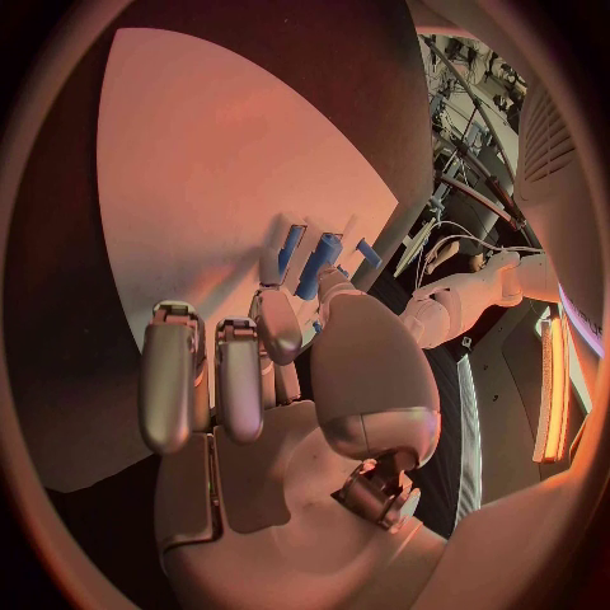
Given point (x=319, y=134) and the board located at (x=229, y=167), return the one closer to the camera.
the board located at (x=229, y=167)
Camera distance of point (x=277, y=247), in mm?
133 mm
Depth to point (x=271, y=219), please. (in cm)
12.0 cm
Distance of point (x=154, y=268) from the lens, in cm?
7.7 cm
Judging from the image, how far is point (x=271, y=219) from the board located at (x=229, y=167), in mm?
48 mm
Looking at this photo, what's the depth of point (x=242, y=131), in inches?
2.7 in
